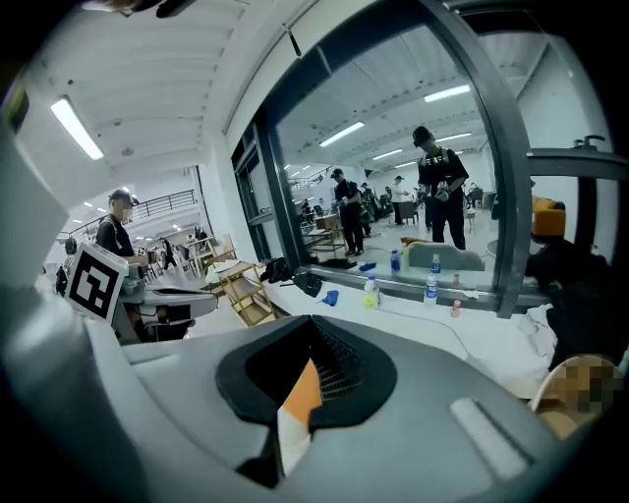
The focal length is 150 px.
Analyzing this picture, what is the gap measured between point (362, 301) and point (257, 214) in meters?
1.914

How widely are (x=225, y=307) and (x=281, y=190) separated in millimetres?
1860

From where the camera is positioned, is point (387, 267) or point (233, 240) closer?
point (387, 267)

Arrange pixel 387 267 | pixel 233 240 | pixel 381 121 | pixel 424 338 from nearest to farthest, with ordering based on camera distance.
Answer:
pixel 424 338, pixel 387 267, pixel 233 240, pixel 381 121

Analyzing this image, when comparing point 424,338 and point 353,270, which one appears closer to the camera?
point 424,338

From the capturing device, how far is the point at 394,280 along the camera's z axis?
3.002 ft

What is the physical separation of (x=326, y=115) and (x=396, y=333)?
3.577 meters

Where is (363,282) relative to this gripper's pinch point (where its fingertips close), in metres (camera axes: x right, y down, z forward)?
(0.347, 0.196, 0.903)

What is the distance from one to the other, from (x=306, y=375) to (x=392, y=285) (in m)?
0.718

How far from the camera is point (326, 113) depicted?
2367 mm

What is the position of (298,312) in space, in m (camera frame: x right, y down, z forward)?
(-0.114, 0.448, 0.962)

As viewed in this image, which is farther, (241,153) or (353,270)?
(241,153)

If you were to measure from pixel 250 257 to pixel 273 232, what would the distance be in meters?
0.544

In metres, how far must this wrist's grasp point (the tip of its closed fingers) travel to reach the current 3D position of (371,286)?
0.657

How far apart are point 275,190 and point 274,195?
52mm

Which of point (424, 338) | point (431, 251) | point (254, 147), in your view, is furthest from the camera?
point (254, 147)

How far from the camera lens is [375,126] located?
119.34 inches

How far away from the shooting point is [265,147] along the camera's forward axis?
130.6cm

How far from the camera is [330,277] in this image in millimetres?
1214

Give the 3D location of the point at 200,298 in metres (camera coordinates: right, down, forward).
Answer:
(-0.157, 0.070, 0.170)

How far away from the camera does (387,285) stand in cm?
89.4

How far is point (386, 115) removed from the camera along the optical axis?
2535mm

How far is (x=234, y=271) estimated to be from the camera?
118.6 centimetres

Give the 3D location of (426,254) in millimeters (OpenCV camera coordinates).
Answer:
(872, 60, 1011)

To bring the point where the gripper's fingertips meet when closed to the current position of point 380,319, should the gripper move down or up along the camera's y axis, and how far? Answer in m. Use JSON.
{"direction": "down", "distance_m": 0.218}

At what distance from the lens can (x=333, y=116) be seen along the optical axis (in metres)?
2.496

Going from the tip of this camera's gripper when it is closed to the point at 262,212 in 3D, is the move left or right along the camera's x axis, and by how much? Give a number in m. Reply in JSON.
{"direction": "left", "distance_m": 0.661}
